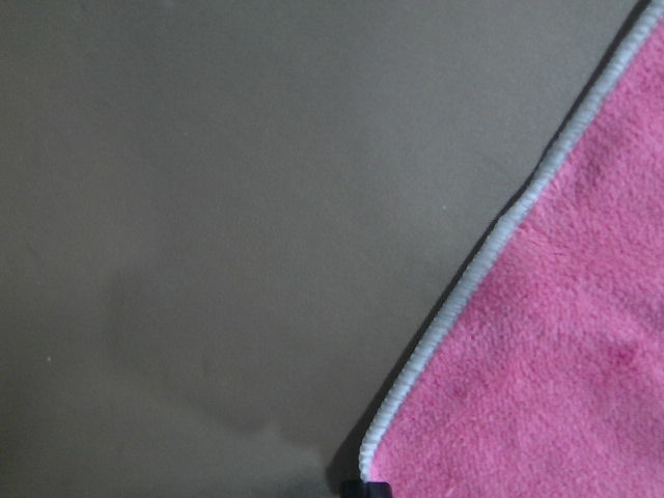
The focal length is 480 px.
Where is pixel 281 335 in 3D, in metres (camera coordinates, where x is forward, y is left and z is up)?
(0.165, 0.017, -0.029)

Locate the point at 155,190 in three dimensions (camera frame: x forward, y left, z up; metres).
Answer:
(0.162, 0.060, 0.021)

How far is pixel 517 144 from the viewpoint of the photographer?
16.5 centimetres

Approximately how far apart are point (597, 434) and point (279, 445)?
109 mm

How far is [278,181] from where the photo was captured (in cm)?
16.3

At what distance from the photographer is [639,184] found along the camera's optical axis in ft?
0.53

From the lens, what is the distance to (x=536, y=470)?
16.4 centimetres

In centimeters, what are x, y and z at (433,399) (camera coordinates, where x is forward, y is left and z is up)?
(16.3, -3.4, -5.0)

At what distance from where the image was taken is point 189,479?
166 mm

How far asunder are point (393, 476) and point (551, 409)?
0.191 ft

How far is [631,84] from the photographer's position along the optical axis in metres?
0.16

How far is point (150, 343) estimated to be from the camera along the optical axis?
0.16 meters

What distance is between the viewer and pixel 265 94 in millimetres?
162

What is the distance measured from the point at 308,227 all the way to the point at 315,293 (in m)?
0.02

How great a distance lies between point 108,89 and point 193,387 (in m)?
0.10

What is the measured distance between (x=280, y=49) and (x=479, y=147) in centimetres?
7.5

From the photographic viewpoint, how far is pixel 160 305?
0.537ft

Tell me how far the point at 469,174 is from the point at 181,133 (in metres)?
0.10
